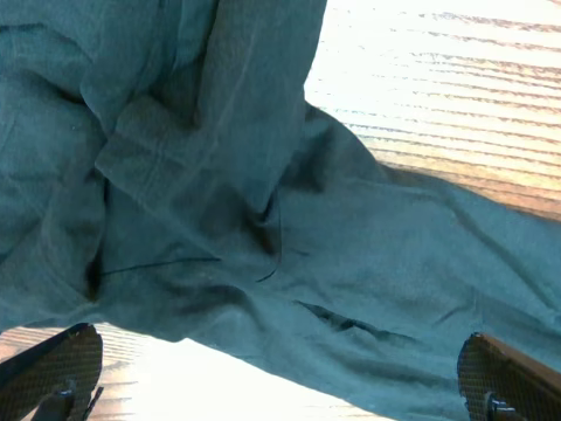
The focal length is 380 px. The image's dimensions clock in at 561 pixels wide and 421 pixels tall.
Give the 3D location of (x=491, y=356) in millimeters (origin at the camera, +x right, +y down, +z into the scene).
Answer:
(46, 32, 82)

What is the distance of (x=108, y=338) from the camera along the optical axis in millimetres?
256

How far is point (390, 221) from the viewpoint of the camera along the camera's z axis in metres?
0.226

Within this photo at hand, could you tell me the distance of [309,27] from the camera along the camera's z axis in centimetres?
19.2

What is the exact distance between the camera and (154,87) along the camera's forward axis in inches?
7.91

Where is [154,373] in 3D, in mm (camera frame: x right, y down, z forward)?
(-89, 116, 269)

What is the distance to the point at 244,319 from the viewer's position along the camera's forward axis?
0.251 metres

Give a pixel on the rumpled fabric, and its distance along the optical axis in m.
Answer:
[201,211], 0.206 m

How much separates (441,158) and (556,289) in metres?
0.127

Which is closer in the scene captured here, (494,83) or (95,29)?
(95,29)

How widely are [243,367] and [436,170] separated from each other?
7.48 inches

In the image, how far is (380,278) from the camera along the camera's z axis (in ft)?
0.780

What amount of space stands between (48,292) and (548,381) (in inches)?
9.13

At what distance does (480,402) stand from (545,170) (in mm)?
211

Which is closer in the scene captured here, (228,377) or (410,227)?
(410,227)

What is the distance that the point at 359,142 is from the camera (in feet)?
0.679

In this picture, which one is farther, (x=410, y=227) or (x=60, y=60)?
(x=410, y=227)

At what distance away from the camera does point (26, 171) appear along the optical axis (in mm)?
213
